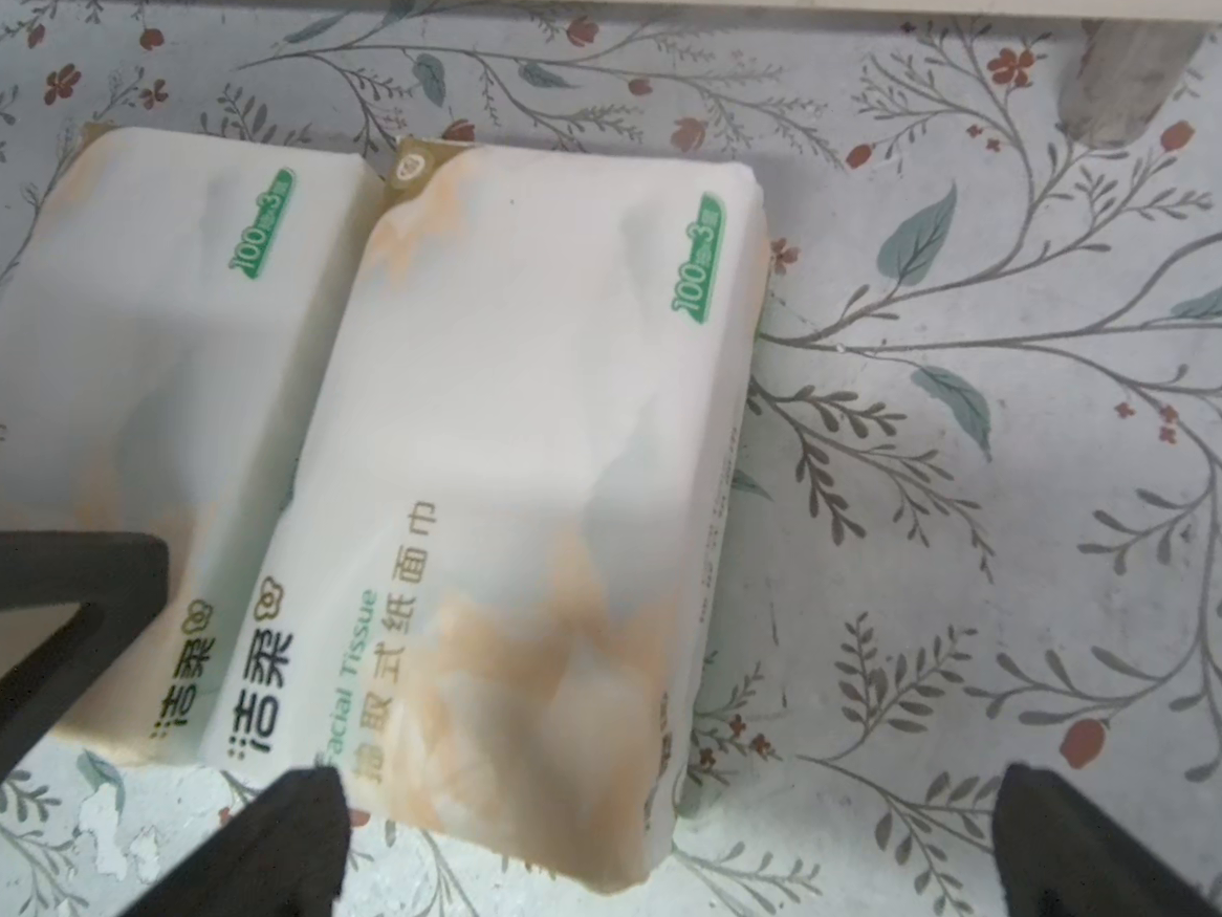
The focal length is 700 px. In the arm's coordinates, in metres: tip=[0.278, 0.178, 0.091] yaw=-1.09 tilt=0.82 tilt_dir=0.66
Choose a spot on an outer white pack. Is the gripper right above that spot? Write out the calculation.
Outer white pack: at (471, 642)
Going straight down, the gripper lands at: (734, 757)
Error right in the picture ≈ -0.040 m
Error up in the picture ≈ 0.022 m
Picture right, in the arm's axes = (cos(yaw), sin(yaw)) = (cos(-1.09), sin(-1.09)) = (0.462, -0.887)
Picture up, in the arm's axes = (-sin(yaw), cos(yaw)) = (0.887, 0.462)
Move = error right * picture right + error up * picture up = -0.040 * (0.462, -0.887) + 0.022 * (0.887, 0.462) = (0.001, 0.046) m
New position = tip + move = (0.278, 0.178) + (0.001, 0.046) = (0.279, 0.224) m
Length of the move = sqrt(0.001^2 + 0.046^2) = 0.046 m
Lined up (within 0.02 m)? 0.046 >= 0.02, so no
